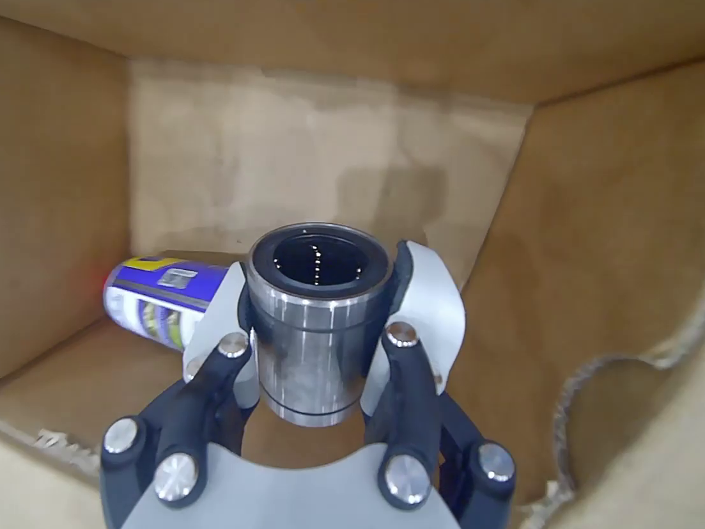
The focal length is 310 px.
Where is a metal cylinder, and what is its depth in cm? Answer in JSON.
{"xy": [320, 336], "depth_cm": 9.5}
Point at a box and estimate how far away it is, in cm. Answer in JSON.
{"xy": [522, 110], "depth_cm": 18.0}
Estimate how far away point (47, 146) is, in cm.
17.7
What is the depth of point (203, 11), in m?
0.12
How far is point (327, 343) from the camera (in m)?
0.10
